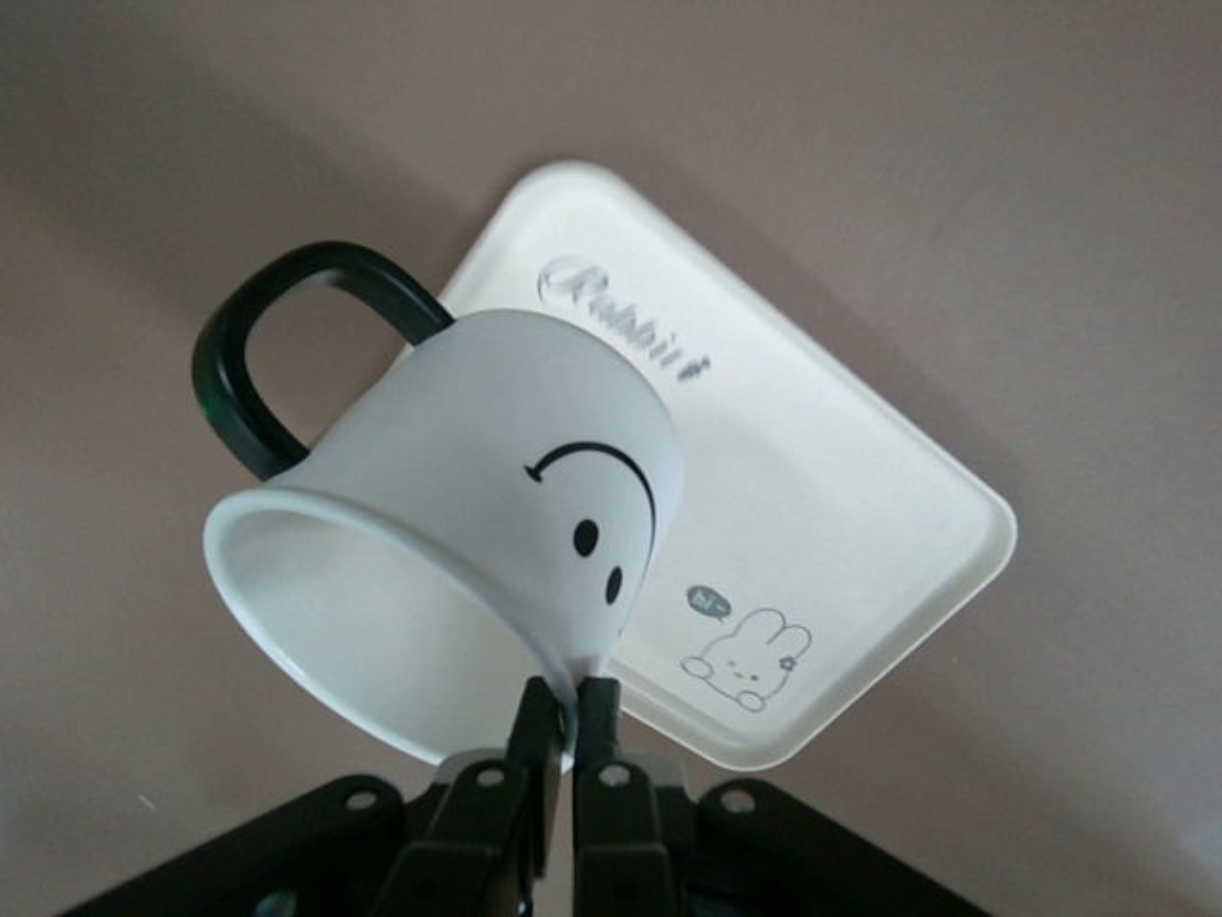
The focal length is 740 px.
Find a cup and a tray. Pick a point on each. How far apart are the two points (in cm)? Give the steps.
Cup: at (461, 539), depth ≈ 13.4 cm
Tray: at (833, 535), depth ≈ 38.5 cm
Offset across the image ≈ 14.3 cm
Depth offset = 38.5 - 13.4 = 25.1 cm
Distance = sqrt(offset across the image^2 + depth offset^2) = sqrt(14.3^2 + 25.1^2) = 28.9 cm
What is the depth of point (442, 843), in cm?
9.9
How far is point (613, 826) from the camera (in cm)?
10.6
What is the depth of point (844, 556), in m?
0.389
